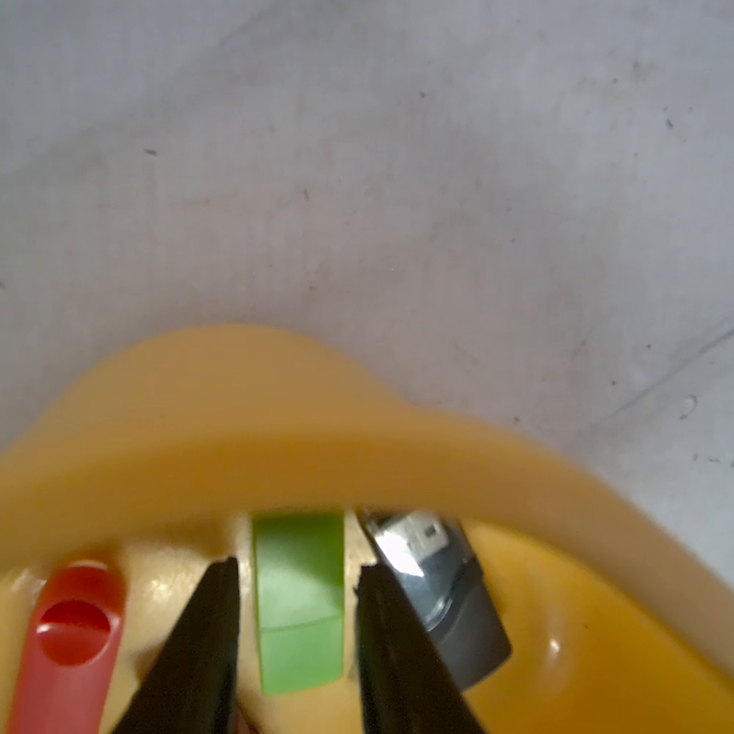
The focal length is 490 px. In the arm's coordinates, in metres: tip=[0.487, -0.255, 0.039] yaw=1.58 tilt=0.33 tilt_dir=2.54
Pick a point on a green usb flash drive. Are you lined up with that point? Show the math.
Green usb flash drive: at (298, 602)
Going straight down, the gripper lands at: (308, 589)
Offset right in the picture ≈ -0.002 m
Offset up in the picture ≈ -0.002 m
Picture right, in the arm's axes = (cos(yaw), sin(yaw)) = (cos(1.58), sin(1.58)) = (-0.009, 1.000)
Picture up, in the arm's axes = (-sin(yaw), cos(yaw)) = (-1.000, -0.009)
Move = offset right * picture right + offset up * picture up = -0.002 * (-0.009, 1.000) + (-0.002) * (-1.000, -0.009) = (0.002, -0.002) m
Target = tip + move = (0.487, -0.255) + (0.002, -0.002) = (0.489, -0.257) m
Length of the move = sqrt(0.002^2 + (-0.002)^2) = 0.003 m
Lined up (within 0.02 m)? 0.003 < 0.02, so yes
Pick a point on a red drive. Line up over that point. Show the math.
Red drive: at (73, 638)
Going straight down, the gripper lands at: (308, 589)
Offset right in the picture ≈ -0.045 m
Offset up in the picture ≈ -0.008 m
Picture right, in the arm's axes = (cos(yaw), sin(yaw)) = (cos(1.58), sin(1.58)) = (-0.009, 1.000)
Picture up, in the arm's axes = (-sin(yaw), cos(yaw)) = (-1.000, -0.009)
Move = offset right * picture right + offset up * picture up = -0.045 * (-0.009, 1.000) + (-0.008) * (-1.000, -0.009) = (0.008, -0.045) m
Target = tip + move = (0.487, -0.255) + (0.008, -0.045) = (0.495, -0.300) m
Length of the move = sqrt(0.008^2 + (-0.045)^2) = 0.046 m
Lined up before the move (within 0.02 m)? 0.046 >= 0.02, so no
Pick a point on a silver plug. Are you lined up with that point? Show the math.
Silver plug: at (434, 585)
Going straight down, the gripper lands at: (308, 589)
Offset right in the picture ≈ 0.029 m
Offset up in the picture ≈ -0.007 m
Picture right, in the arm's axes = (cos(yaw), sin(yaw)) = (cos(1.58), sin(1.58)) = (-0.009, 1.000)
Picture up, in the arm's axes = (-sin(yaw), cos(yaw)) = (-1.000, -0.009)
Move = offset right * picture right + offset up * picture up = 0.029 * (-0.009, 1.000) + (-0.007) * (-1.000, -0.009) = (0.007, 0.029) m
Target = tip + move = (0.487, -0.255) + (0.007, 0.029) = (0.494, -0.226) m
Length of the move = sqrt(0.007^2 + 0.029^2) = 0.030 m
Lined up (within 0.02 m)? 0.030 >= 0.02, so no
